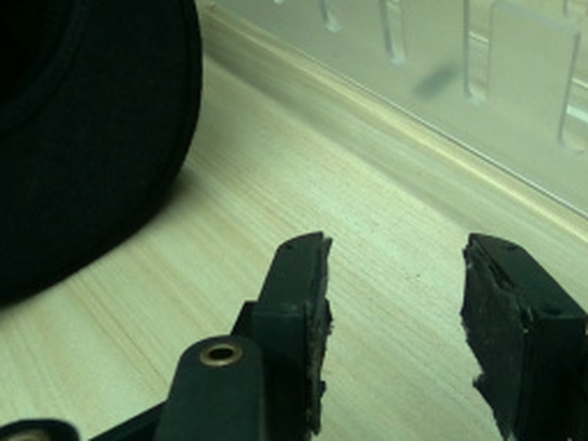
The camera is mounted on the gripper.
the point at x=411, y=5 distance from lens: 17.6 cm
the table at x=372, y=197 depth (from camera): 19.6 cm
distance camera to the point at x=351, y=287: 17.4 cm
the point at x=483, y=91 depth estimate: 17.3 cm
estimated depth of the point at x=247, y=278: 18.5 cm
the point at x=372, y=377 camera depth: 15.3 cm
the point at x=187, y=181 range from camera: 22.1 cm
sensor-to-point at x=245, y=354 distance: 7.0 cm
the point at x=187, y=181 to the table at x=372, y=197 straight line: 8.0 cm
